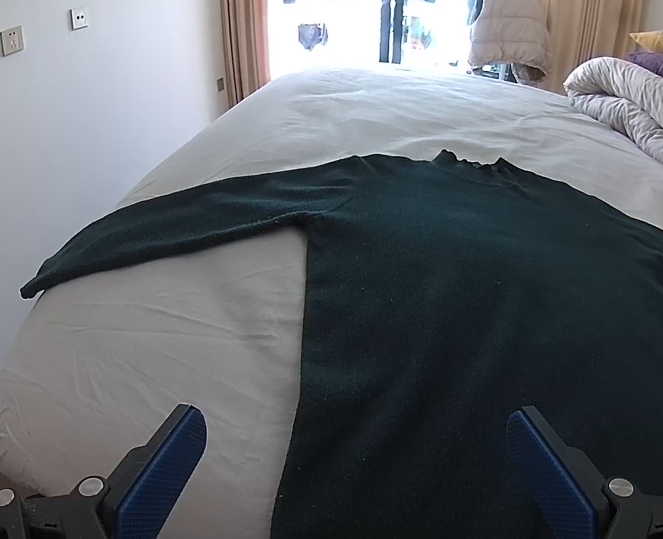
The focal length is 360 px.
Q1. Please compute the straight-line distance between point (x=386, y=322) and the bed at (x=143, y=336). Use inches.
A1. 9 inches

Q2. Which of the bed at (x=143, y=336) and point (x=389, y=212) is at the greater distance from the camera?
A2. point (x=389, y=212)

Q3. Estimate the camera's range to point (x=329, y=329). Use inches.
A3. 12 inches

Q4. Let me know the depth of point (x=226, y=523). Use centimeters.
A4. 17 centimeters

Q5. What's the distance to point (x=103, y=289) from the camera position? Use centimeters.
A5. 35 centimeters

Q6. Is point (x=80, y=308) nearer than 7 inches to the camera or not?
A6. no

